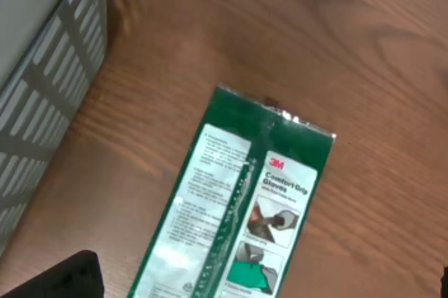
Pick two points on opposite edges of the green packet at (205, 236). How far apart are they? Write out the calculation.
Actual span ≈ 13.5 cm
Endpoints: (161, 218), (287, 269)
Span in pixels = √((287 - 161)² + (269 - 218)²) = 136 px
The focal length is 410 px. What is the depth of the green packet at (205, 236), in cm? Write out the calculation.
Distance = focal length · actual span / span in pixels = 410 · 13.5 / 136 = 40.7 cm
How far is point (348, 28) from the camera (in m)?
0.490
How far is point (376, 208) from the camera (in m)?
0.462
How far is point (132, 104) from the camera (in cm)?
41.4
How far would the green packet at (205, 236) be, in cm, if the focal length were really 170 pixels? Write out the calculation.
Distance = focal length · actual span / span in pixels = 170 · 13.5 / 136 = 16.9 cm
